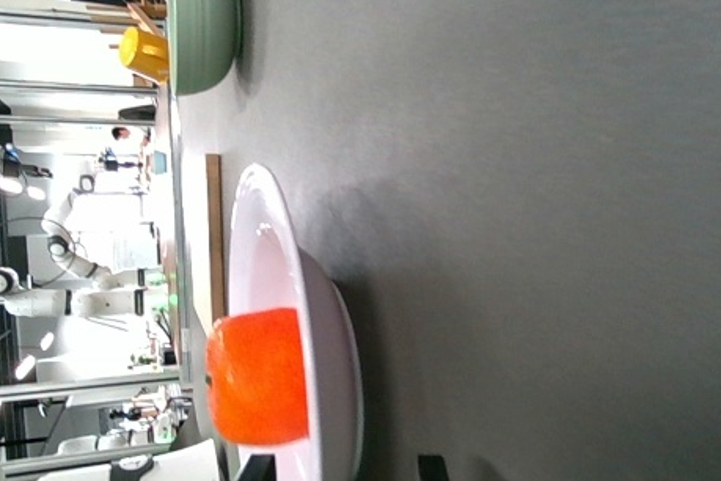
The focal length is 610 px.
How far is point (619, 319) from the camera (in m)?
0.12
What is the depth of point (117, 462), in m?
0.82
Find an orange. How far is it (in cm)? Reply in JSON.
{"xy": [256, 379], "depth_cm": 26.7}
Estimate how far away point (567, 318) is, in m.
0.13
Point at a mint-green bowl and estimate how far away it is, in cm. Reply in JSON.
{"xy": [203, 2], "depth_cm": 49.0}
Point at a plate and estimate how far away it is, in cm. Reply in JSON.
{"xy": [274, 274], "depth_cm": 34.2}
